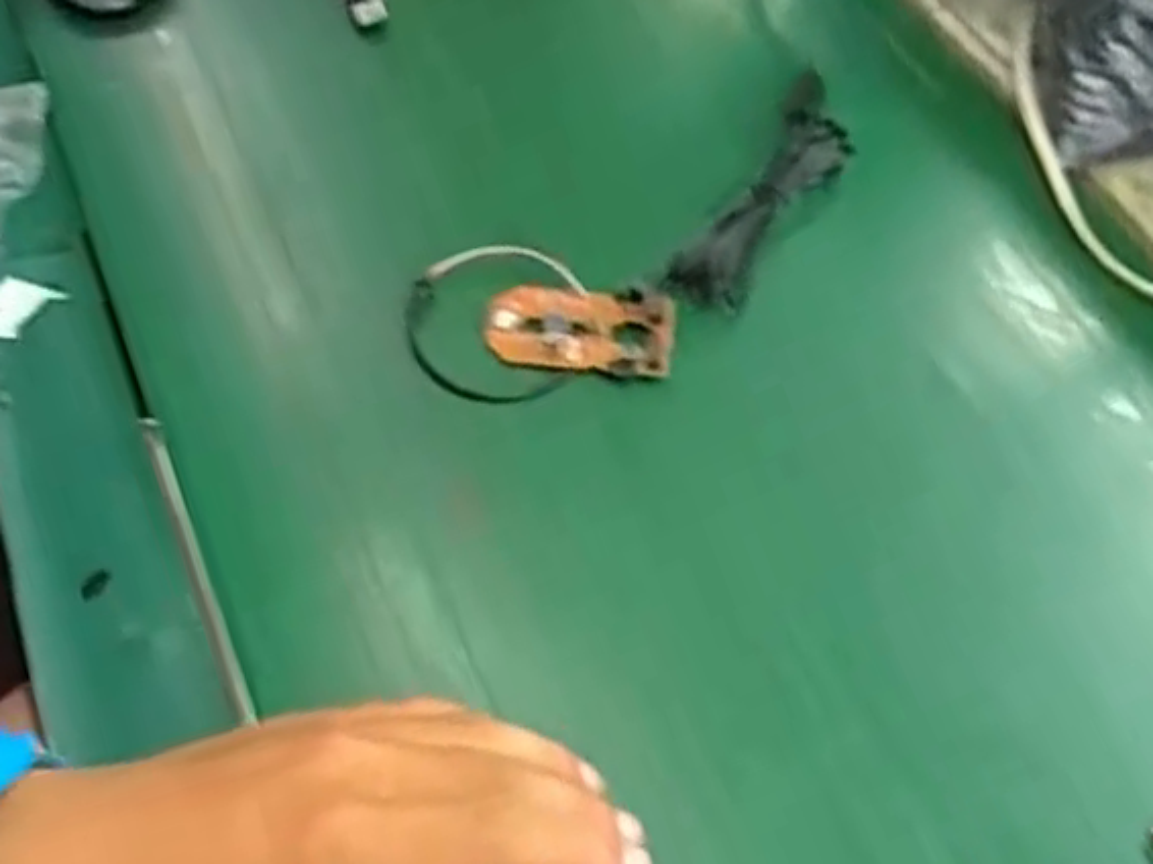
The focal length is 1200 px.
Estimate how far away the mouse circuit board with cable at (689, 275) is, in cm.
47.3
